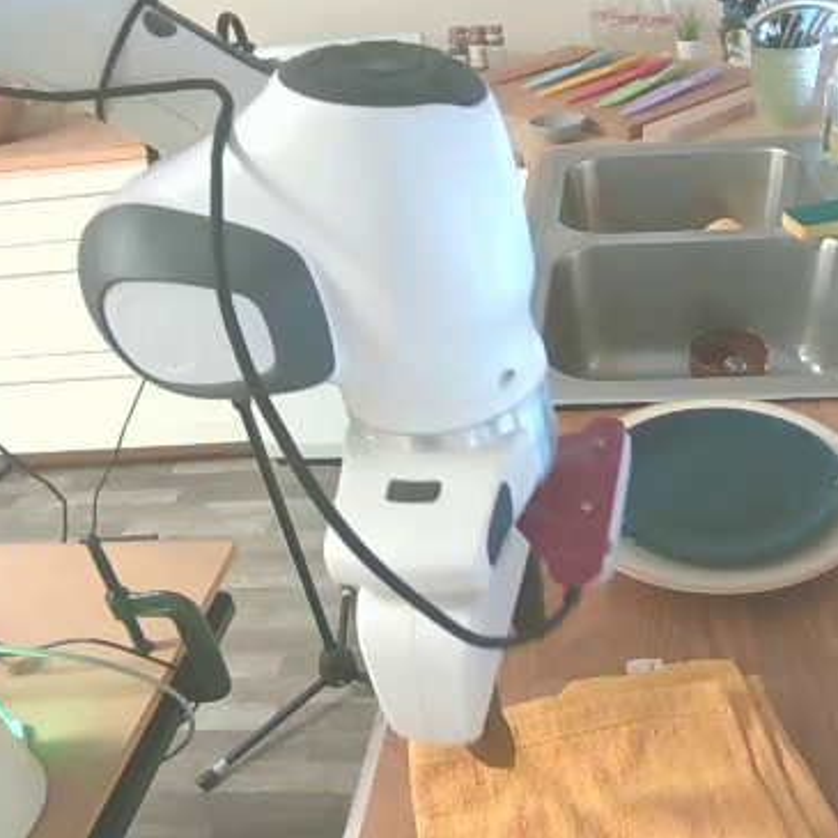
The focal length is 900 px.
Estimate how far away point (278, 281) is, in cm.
31.3
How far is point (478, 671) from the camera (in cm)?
37.2
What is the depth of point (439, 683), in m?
0.347
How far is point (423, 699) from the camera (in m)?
0.353
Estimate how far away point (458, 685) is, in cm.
34.6
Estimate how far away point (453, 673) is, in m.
0.344
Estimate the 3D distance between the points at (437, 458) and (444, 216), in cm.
9.9
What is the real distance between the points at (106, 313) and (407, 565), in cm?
14.7
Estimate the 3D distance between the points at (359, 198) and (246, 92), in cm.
15.4
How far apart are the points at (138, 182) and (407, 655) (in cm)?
20.4
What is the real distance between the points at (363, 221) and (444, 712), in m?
0.192
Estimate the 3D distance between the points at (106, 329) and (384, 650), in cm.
16.2
